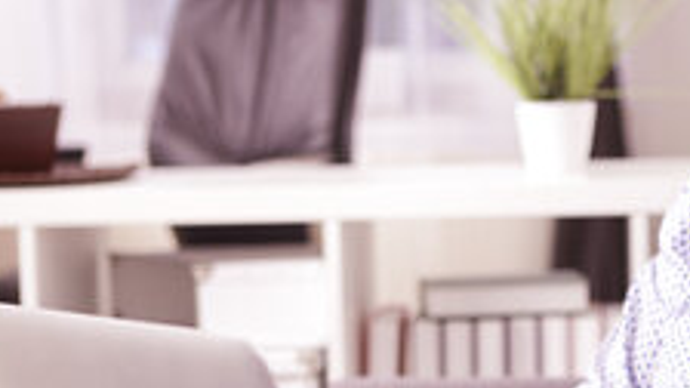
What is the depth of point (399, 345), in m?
2.21
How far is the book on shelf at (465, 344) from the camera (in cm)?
221.9
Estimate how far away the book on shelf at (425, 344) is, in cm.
220.7
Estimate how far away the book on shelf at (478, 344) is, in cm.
222.5
